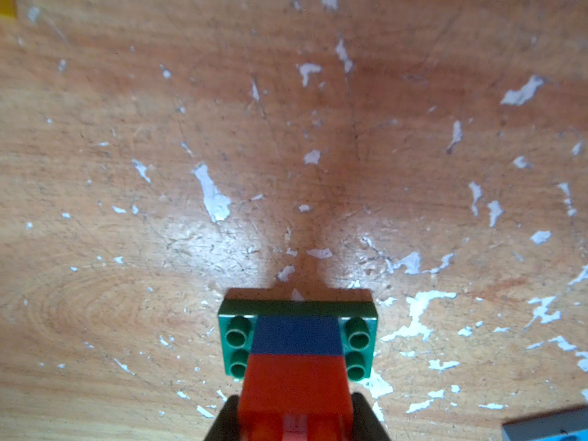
how far left-right is the green plate at pixel 236,340 relative to the hand
(Unit: millimetres) left by 24 millimetres
how far away is the blue brick at pixel 296,335 from the camera in this shot
(Unit: millimetres) ~102 millimetres
pointing at the blue brick at pixel 296,335: required horizontal and vertical move
(Unit: millimetres) left by 1 millimetre, up by 16 millimetres
How much further along its pointing direction must the tool tip go to reach the level of the green plate at pixel 236,340 (millimetres)? ~24 millimetres
